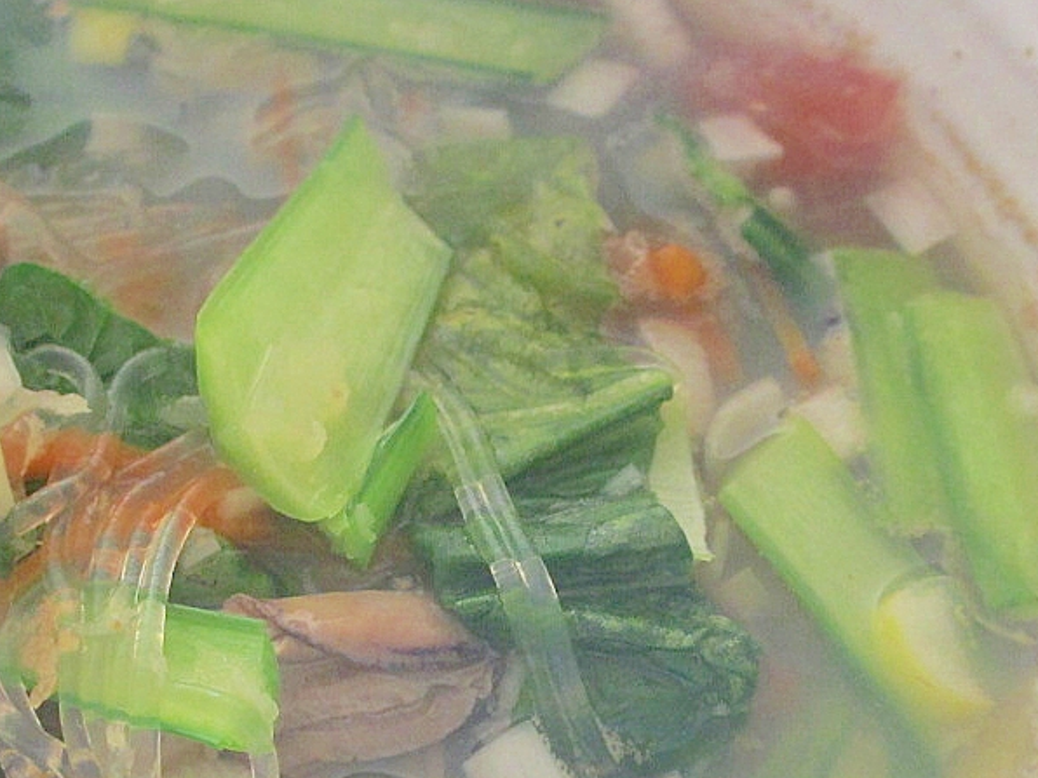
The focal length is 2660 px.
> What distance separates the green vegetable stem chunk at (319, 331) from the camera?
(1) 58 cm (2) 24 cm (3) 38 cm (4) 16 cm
4
